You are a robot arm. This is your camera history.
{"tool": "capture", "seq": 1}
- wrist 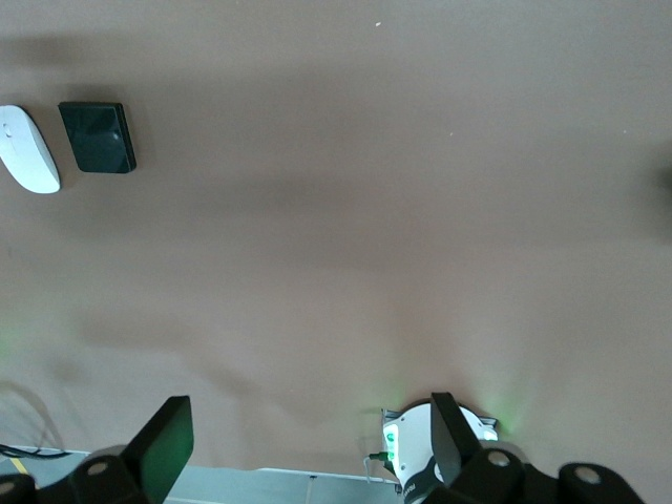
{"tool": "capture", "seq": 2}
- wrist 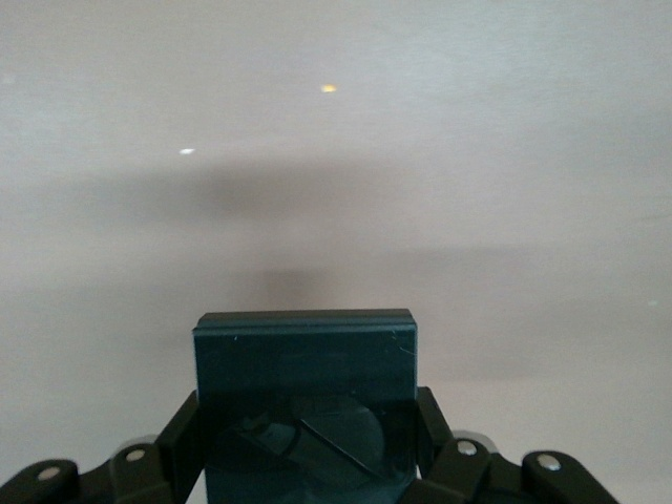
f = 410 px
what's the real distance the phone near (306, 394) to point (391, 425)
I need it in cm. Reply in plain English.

It comes to 3.0 centimetres.

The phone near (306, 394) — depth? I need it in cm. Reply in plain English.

Approximately 13.1 centimetres.

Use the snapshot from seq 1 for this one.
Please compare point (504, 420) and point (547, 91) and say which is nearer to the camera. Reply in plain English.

Point (547, 91) is nearer the lens.

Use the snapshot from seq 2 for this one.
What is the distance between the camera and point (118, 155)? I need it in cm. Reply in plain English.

22.1 centimetres, roughly.

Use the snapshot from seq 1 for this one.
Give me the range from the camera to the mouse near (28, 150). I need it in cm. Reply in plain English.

Around 50.1 centimetres.

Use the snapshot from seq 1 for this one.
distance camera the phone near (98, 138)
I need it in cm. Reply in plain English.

Estimated at 48.6 centimetres.

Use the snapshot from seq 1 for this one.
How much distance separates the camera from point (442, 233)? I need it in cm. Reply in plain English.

About 51.1 centimetres from the camera.

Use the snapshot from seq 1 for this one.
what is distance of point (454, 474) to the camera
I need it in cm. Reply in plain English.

Its depth is about 11.8 centimetres.

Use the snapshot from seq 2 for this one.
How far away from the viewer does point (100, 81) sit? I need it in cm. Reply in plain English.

It's about 21.1 centimetres away.

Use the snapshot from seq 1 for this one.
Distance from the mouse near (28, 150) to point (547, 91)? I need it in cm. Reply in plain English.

That's roughly 60.9 centimetres.

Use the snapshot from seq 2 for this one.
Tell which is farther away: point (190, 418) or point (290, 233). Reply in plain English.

That's point (290, 233).

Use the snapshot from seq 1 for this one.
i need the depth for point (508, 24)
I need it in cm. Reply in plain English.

Estimated at 39.1 centimetres.

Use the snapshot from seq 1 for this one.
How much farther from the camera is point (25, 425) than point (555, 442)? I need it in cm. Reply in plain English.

The gap is 18.2 centimetres.

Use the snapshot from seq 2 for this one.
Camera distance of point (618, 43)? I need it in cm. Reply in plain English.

About 20.0 centimetres from the camera.

